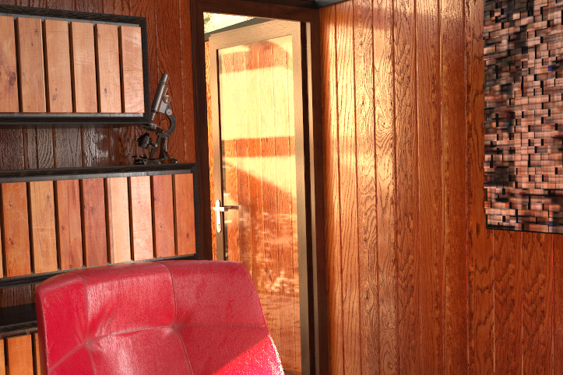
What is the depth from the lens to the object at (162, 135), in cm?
268.7
